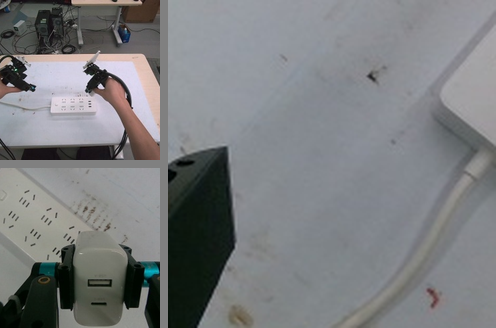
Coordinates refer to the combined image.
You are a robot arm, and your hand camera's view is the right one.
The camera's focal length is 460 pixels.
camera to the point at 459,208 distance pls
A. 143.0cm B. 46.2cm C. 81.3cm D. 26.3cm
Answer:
D
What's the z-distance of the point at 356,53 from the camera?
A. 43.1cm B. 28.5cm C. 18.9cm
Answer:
B
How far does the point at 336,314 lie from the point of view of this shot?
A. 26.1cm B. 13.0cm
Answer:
A
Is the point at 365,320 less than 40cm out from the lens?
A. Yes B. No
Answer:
A
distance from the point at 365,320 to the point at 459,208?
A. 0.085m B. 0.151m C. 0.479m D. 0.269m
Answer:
A
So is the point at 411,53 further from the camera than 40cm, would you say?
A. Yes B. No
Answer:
B
